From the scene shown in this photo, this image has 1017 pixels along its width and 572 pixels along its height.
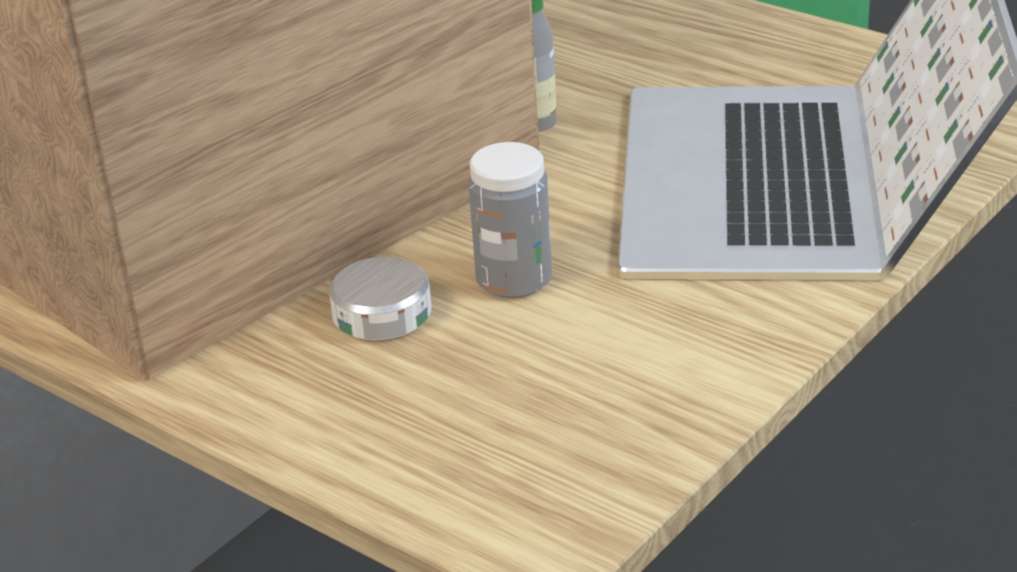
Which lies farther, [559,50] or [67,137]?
[559,50]

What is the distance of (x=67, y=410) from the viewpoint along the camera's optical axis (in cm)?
230.4

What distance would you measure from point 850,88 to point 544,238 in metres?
0.449

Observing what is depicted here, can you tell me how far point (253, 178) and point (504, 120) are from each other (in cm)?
29.3

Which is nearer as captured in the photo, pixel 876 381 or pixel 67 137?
pixel 67 137

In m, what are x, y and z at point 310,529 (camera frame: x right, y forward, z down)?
(-0.297, 2.668, 0.365)

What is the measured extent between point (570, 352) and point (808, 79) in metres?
0.530

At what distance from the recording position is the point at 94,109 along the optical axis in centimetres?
132.8

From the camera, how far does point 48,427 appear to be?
228.8 cm

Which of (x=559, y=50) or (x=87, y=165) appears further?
(x=559, y=50)

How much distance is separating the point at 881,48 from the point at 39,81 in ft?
2.749

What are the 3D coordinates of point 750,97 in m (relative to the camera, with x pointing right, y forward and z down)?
(0.244, 1.792, -0.190)

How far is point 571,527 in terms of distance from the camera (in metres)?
1.289

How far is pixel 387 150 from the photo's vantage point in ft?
5.141

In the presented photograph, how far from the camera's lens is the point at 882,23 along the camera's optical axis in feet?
13.045

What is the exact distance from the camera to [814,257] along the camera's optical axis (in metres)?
1.543

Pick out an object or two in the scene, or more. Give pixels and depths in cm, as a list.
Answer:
- jar (510, 219): 148.7 cm

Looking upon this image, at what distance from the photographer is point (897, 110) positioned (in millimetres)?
1648
